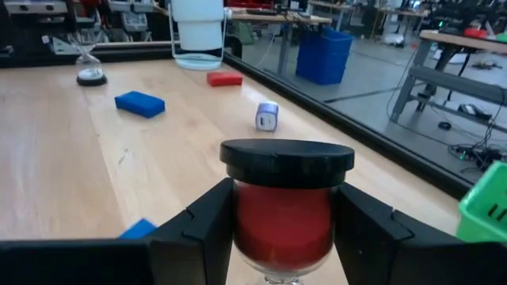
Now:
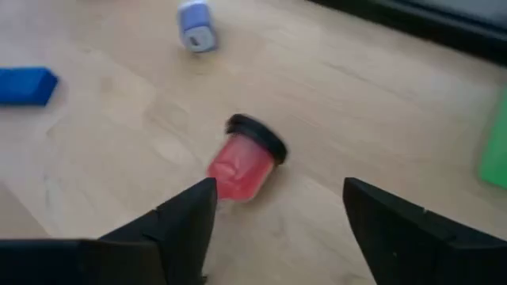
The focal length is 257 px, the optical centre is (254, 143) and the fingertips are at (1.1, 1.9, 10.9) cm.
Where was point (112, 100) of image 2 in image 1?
[193, 131]
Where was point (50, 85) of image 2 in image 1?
[159, 110]
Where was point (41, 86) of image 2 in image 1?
[155, 108]
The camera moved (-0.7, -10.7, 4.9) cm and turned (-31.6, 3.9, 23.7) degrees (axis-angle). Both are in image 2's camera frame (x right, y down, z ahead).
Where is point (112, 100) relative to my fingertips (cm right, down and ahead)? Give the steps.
In image 1: (193, 131)
Lens distortion: small
Without the rotation = (193, 131) rotated by (31.6, -3.9, -23.7) degrees = (129, 9)
Shift in y = 9 − 100 = -91 px
Pixels from centre = 9 − 143 = -134 px
Depth = (focal length × move down − pixels from centre × move ahead) ÷ shift = (257 × (-10.7) − (-134) × 4.9) ÷ (-91) = (-2749.9 − (-656.6)) ÷ (-91) = -2093.3 ÷ (-91) = 23.0 cm
Right of the camera = (x − centre x) × depth ÷ focal length = (112 − 254) × 23.0 ÷ 257 = -12.7 cm
Down from the camera = (y − centre y) × depth ÷ focal length = (100 − 143) × 23.0 ÷ 257 = -3.8 cm
From the fingertips = (right, down, depth) − fingertips = (-12.7, -3.8, 23.0) − (1.1, 1.9, 10.9) = (-13.8, -5.7, 12.1) cm
If I closed now, would that point be between the fingertips? no
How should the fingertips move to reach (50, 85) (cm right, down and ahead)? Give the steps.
In image 1: (159, 110)
Lens distortion: small
Without the rotation = (159, 110) rotated by (31.6, -3.9, -23.7) degrees = (75, 0)
Shift in y = 0 − 85 = -85 px
Pixels from centre = 0 − 143 = -143 px
Depth = (focal length × move down − pixels from centre × move ahead) ÷ shift = (257 × (-10.7) − (-143) × 4.9) ÷ (-85) = (-2749.9 − (-700.7)) ÷ (-85) = -2049.2 ÷ (-85) = 24.1 cm
Right of the camera ≈ -19.5 cm
Down from the camera ≈ -5.5 cm
From the fingertips = (right, down, depth) − fingertips = (-19.5, -5.5, 24.1) − (1.1, 1.9, 10.9) = (-20.6, -7.4, 13.2) cm
If I closed now, would that point be between the fingertips? no
